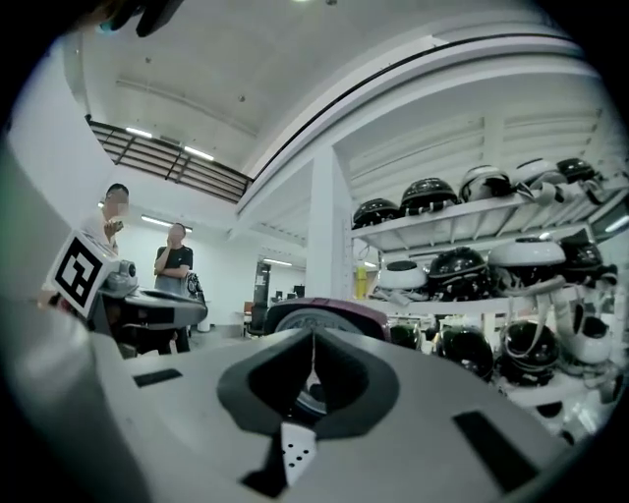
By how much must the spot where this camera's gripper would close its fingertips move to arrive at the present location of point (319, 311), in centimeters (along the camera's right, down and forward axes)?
(1.5, 4.8, 14.2)

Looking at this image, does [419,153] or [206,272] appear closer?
[419,153]

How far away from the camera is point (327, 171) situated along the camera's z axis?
40.49 inches

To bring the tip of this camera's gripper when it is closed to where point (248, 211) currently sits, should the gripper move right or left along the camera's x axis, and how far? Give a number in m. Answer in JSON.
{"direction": "left", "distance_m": 1.134}

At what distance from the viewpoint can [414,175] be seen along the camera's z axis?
1.538 m

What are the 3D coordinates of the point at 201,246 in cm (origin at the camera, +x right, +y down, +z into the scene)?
(-283.3, -19.7, 318.9)

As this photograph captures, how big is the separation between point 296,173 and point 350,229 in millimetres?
933

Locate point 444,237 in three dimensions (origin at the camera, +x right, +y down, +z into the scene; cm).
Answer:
(90.9, -11.8, 84.6)

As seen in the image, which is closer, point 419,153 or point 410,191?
point 410,191

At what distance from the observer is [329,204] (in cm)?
94.1

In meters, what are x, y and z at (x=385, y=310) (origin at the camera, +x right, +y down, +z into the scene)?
(0.346, 0.280, 0.663)

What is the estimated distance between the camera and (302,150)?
139.4 centimetres

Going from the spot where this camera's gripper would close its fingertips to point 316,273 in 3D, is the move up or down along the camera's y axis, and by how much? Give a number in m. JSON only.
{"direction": "down", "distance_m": 0.067}

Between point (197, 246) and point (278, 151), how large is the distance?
9.515 ft

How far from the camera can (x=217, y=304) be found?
3.285 metres

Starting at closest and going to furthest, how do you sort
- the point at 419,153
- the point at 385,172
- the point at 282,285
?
1. the point at 419,153
2. the point at 385,172
3. the point at 282,285

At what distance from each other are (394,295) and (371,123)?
1.158 m

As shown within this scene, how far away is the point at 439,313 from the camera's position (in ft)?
1.602

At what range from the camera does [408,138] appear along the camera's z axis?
3.576 feet

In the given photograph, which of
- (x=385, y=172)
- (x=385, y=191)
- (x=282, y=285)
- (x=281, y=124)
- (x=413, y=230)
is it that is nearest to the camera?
(x=413, y=230)

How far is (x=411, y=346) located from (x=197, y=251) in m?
4.268

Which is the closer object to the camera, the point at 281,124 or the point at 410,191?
the point at 410,191

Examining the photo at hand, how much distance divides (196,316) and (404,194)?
955 mm

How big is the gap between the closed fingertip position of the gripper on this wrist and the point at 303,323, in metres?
0.177

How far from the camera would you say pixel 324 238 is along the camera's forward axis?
2.982 feet

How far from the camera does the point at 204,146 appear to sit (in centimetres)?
408.3

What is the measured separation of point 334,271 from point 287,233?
298.4cm
